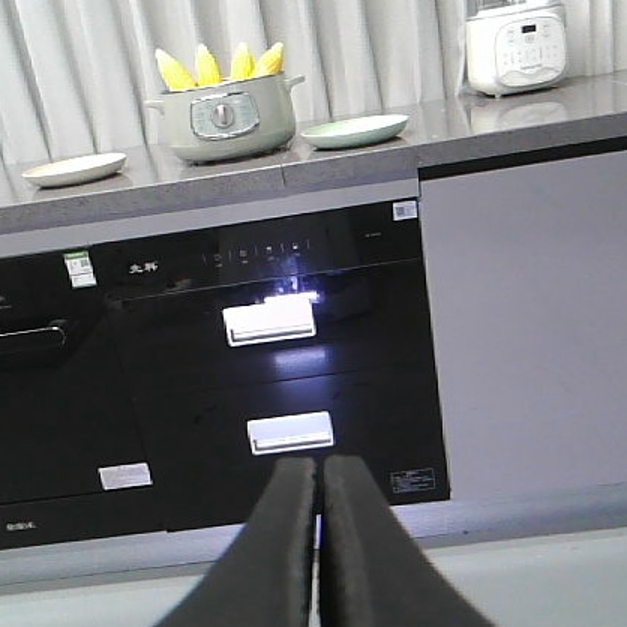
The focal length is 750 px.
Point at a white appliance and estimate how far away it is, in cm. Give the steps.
Position in the image: (516, 41)
Edges: (467, 43), (566, 43)
Apparent size = 566 - 467 = 99 px
Physical size ~ 20.9 cm
Distance from the camera = focal length * physical size / apparent size = 750 * 20.9 / 99 = 158.3 cm
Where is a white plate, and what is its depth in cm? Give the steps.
Position in the image: (66, 173)
Edges: (27, 180), (125, 160)
Apparent size = sqrt((125 - 27)**2 + (180 - 160)**2) = 100 px
Physical size ~ 18.1 cm
Distance from the camera = focal length * physical size / apparent size = 750 * 18.1 / 100 = 135.8 cm
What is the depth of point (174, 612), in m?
0.073
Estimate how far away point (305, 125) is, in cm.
179.2
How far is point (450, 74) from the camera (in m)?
1.802
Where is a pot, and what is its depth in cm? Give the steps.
Position in the image: (242, 117)
Edges: (223, 83), (235, 156)
Apparent size = sqrt((235 - 223)**2 + (156 - 83)**2) = 74 px
Physical size ~ 12.4 cm
Distance from the camera = focal length * physical size / apparent size = 750 * 12.4 / 74 = 125.7 cm
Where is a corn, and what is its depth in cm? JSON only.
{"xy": [173, 71], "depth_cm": 141.2}
